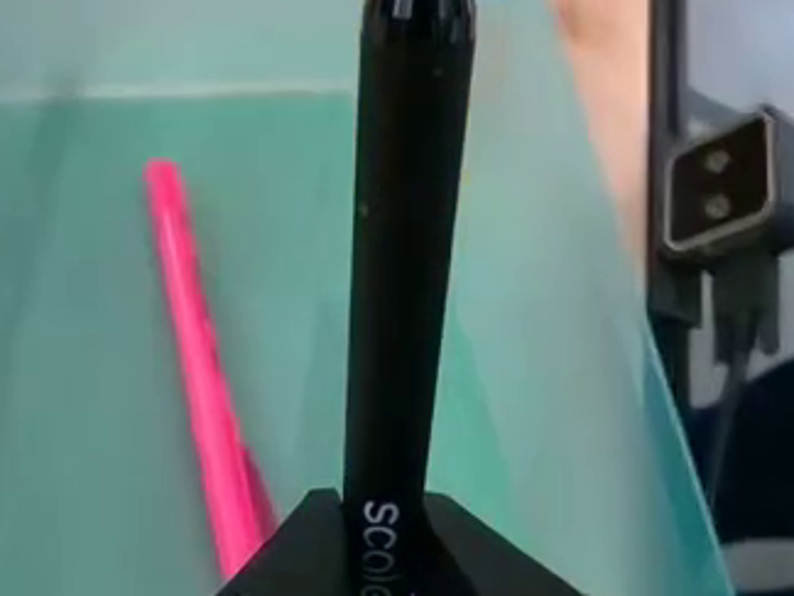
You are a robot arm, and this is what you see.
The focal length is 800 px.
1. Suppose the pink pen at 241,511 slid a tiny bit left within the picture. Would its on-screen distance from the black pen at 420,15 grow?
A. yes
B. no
A
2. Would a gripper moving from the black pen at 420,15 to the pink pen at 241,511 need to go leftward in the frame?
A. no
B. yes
B
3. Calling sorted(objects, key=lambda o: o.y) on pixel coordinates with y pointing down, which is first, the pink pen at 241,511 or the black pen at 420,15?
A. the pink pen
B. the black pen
B
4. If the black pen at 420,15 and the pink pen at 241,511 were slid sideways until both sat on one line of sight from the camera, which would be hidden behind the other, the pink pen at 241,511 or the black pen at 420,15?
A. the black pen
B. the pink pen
B
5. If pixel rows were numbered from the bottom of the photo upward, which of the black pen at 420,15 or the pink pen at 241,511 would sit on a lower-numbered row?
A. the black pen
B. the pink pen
B
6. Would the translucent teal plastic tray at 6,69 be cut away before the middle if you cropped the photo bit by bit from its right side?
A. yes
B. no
B
